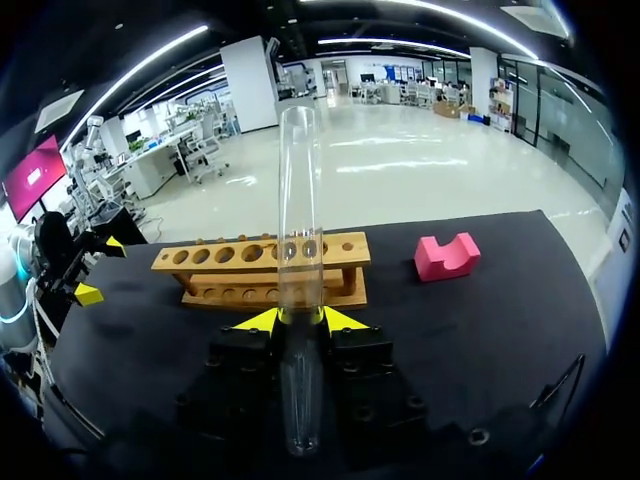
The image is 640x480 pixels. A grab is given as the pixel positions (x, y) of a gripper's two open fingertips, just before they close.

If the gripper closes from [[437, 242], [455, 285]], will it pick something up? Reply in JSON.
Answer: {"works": true}

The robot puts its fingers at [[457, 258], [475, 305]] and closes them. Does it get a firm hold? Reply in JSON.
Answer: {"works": false, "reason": "finger_hits_object"}

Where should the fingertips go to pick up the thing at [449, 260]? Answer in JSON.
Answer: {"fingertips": [[441, 243], [467, 283]]}

